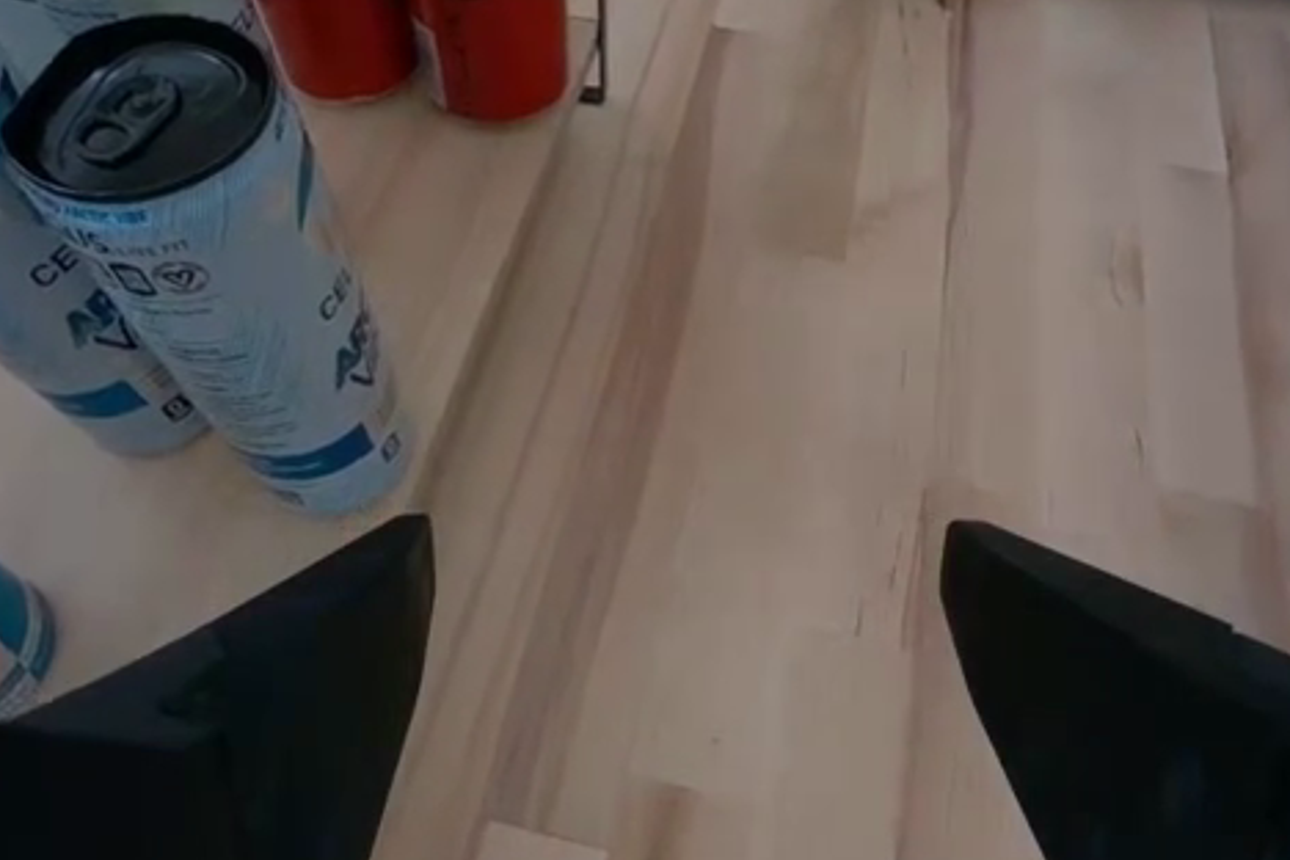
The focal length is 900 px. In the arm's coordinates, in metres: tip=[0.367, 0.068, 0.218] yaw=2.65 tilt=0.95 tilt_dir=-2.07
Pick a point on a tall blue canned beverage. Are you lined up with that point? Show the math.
Tall blue canned beverage: at (150, 133)
Going straight down, the gripper lands at: (665, 854)
Gap right in the picture ≈ -0.106 m
Gap up in the picture ≈ 0.101 m
Picture right, in the arm's axes = (cos(yaw), sin(yaw)) = (cos(2.65), sin(2.65)) = (-0.882, 0.472)
Picture up, in the arm's axes = (-sin(yaw), cos(yaw)) = (-0.472, -0.882)
Move = gap right * picture right + gap up * picture up = -0.106 * (-0.882, 0.472) + 0.101 * (-0.472, -0.882) = (0.046, -0.139) m
Target = tip + move = (0.367, 0.068) + (0.046, -0.139) = (0.413, -0.071) m
Distance to move = sqrt(0.046^2 + (-0.139)^2) = 0.146 m
Lined up (within 0.02 m)? 0.146 >= 0.02, so no
